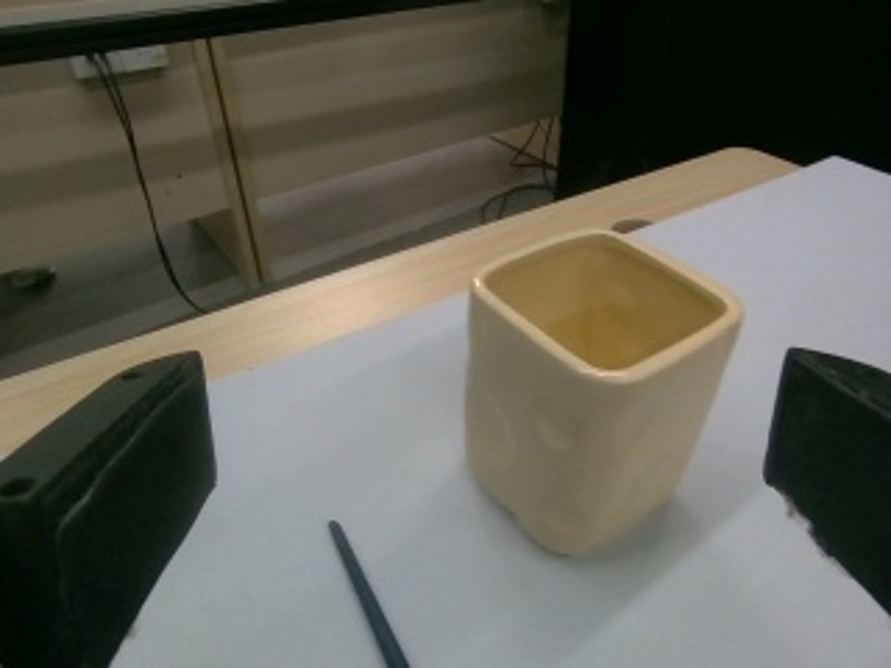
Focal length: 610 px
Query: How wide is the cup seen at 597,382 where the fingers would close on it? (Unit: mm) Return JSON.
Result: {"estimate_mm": 104}
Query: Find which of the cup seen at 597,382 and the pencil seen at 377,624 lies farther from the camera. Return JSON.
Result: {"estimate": "pencil"}
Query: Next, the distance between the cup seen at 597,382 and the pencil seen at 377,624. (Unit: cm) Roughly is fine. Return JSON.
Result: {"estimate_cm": 13}
